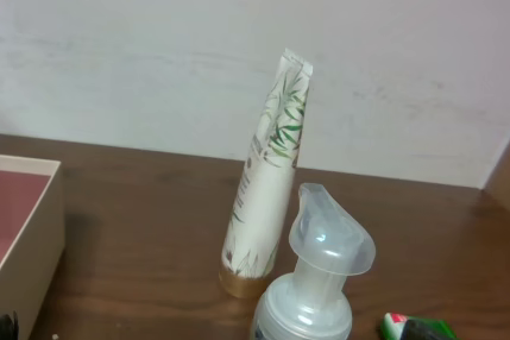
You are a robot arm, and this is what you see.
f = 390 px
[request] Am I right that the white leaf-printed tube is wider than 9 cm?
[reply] nope
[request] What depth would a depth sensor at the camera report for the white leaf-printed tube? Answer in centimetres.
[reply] 33 cm, roughly.
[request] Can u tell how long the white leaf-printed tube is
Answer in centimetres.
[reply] I'd say 21 cm.
